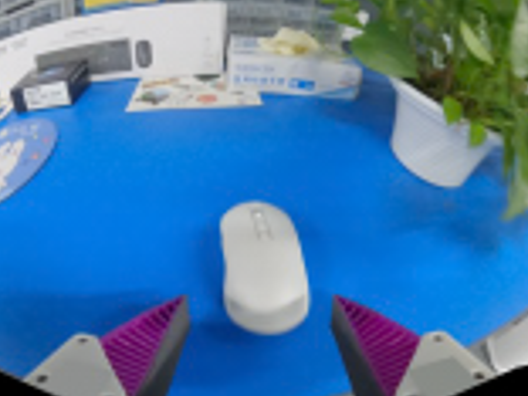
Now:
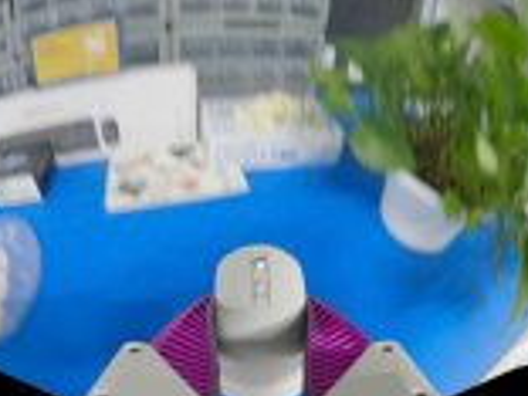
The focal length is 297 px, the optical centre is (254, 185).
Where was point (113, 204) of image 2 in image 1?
[133, 109]
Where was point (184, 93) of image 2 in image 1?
[214, 23]
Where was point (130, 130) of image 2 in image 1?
[162, 53]
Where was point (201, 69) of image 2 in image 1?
[233, 8]
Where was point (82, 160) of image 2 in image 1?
[115, 78]
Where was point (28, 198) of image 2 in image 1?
[57, 102]
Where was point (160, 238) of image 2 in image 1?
[169, 133]
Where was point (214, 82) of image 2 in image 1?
[245, 22]
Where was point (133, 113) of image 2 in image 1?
[166, 38]
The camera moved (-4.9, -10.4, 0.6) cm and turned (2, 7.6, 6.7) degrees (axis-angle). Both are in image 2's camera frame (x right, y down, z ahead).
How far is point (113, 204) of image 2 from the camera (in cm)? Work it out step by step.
In image 1: (133, 109)
Lens distortion: too large to triangulate
Depth by eye ~ 38.3 cm
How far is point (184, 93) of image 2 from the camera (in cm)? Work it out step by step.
In image 1: (214, 23)
Lens distortion: too large to triangulate
Depth by eye ~ 43.7 cm
